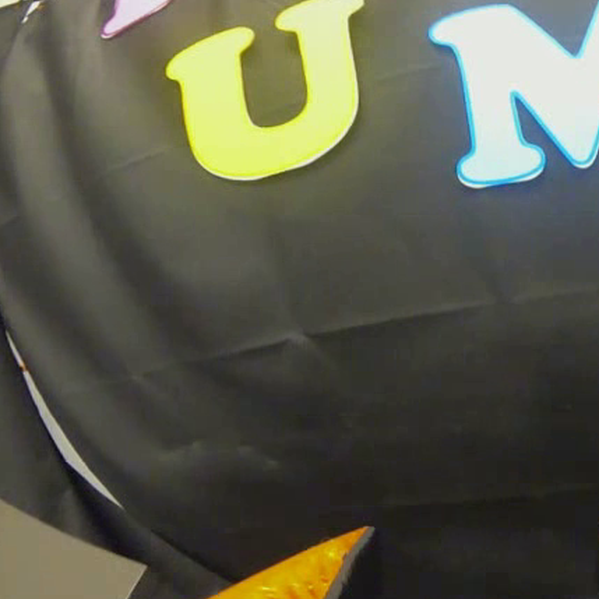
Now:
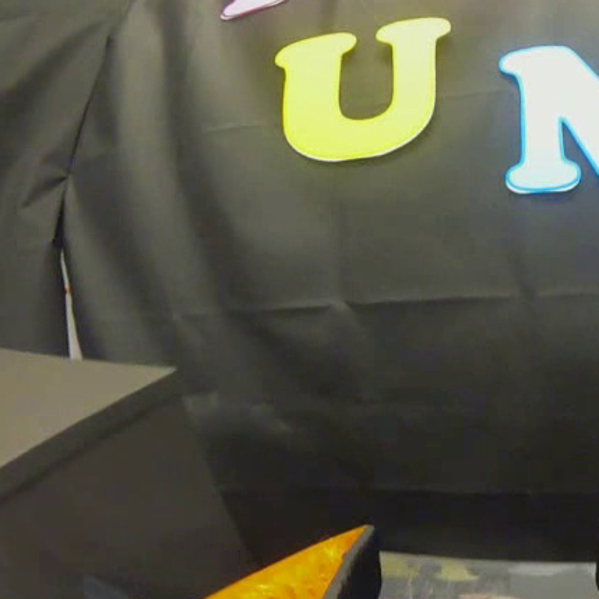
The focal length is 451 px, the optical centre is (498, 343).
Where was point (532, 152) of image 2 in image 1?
[484, 137]
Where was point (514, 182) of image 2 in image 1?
[468, 175]
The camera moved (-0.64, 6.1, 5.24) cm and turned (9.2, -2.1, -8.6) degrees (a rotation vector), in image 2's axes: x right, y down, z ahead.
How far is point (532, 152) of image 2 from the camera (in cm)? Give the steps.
Match in image 1: (484, 137)
Lens distortion: too large to triangulate
Depth ~ 50.6 cm
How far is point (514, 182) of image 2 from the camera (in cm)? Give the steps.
Match in image 1: (468, 175)
Lens distortion: too large to triangulate
Depth ~ 52.0 cm
